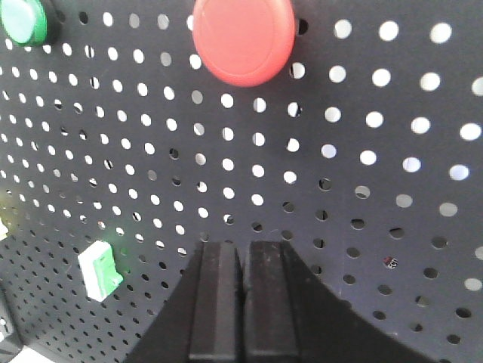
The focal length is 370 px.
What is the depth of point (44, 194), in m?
0.278
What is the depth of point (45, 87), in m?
0.232
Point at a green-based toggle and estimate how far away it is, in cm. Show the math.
Pixel: (99, 271)
Endpoints: (90, 246), (108, 296)
Size in the image = √((108 − 90)² + (296 − 246)²) = 53 px
Actual size ≈ 3.8 cm
Depth = focal length × actual size / size in the image = 370 × 3.8 / 53 = 26.5 cm
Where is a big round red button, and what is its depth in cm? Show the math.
Pixel: (243, 37)
Endpoints: (194, 43), (293, 43)
Size in the image = 293 − 194 = 99 px
Actual size ≈ 3.9 cm
Depth = focal length × actual size / size in the image = 370 × 3.9 / 99 = 14.6 cm
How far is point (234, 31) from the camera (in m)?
0.139
